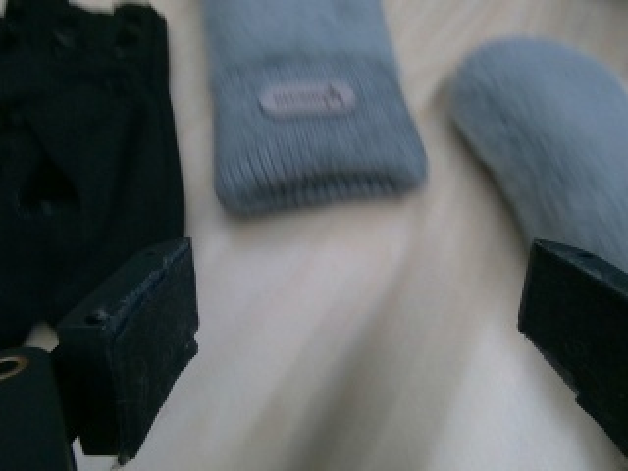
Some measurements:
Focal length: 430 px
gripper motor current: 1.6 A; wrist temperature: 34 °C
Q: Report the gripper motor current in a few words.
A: 1.6 A
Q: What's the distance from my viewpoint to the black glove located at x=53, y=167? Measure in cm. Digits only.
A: 17.5
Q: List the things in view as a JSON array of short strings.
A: ["black fabric item", "grey knitted item with a ribbed cuff and oval label", "grey fuzzy item", "pale wooden surface", "black gripper jaws"]
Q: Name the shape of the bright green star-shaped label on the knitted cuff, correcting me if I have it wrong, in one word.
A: Oval
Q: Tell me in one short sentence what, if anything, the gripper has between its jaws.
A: The gripper's jaws are open with nothing between them.
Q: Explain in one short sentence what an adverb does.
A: An adverb modifies a verb, an adjective or another adverb.
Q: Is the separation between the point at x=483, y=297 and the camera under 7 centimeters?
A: no
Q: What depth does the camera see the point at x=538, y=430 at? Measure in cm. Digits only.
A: 14.0
